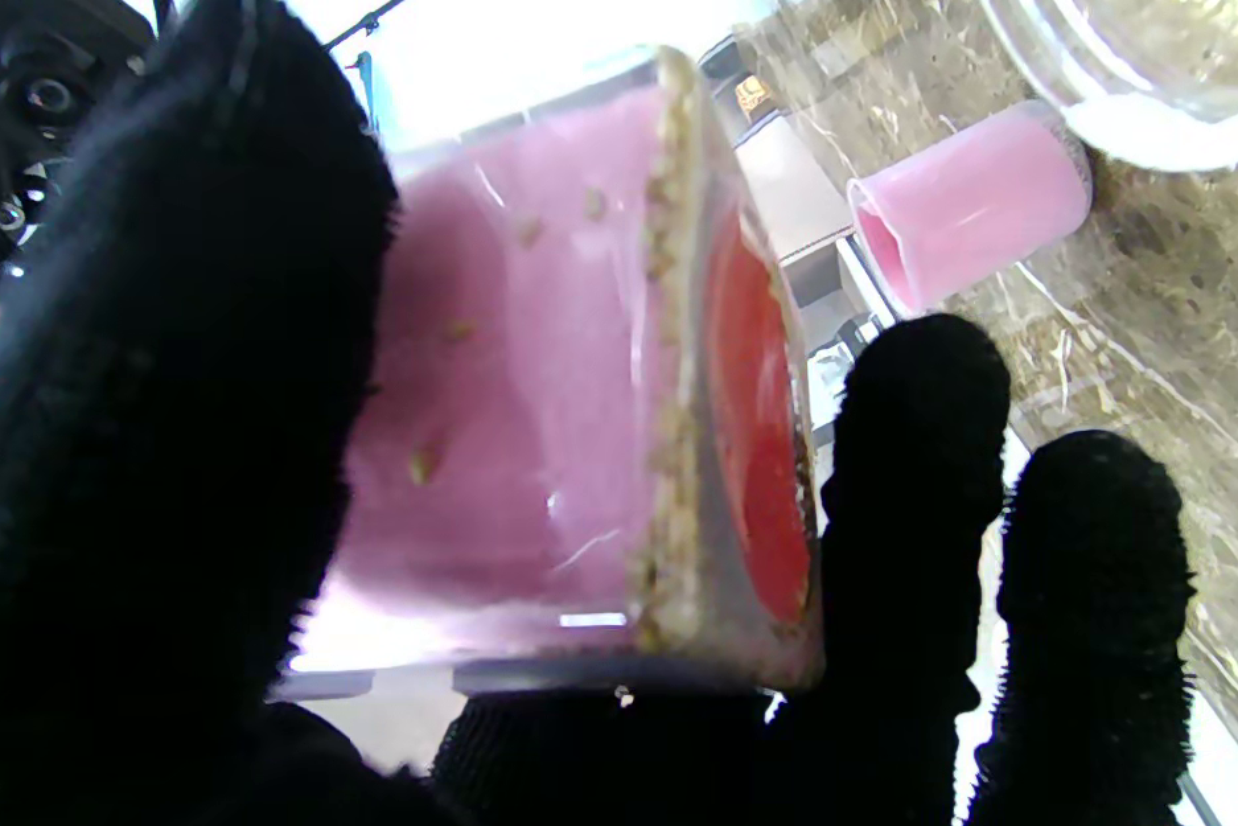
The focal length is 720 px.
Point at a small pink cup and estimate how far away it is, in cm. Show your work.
Location: (969, 204)
Opposite edges: (947, 138), (1008, 267)
Size in the image = √((1008 - 947)² + (267 - 138)²) = 143 px
Real size ≈ 5.9 cm
Distance from the camera = focal length · real size / size in the image = 720 · 5.9 / 143 = 29.7 cm
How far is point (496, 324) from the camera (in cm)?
7.5
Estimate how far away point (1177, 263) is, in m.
0.25
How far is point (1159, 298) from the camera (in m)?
0.27
